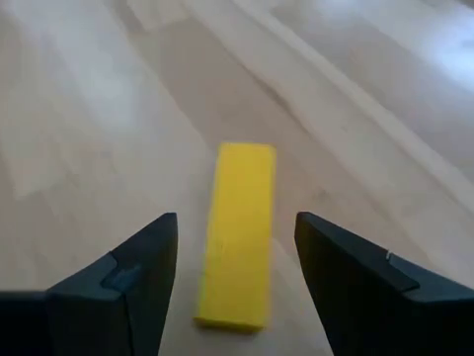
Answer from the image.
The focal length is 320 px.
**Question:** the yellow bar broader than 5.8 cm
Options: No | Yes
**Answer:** No

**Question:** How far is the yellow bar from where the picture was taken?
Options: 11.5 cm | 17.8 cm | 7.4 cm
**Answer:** 11.5 cm

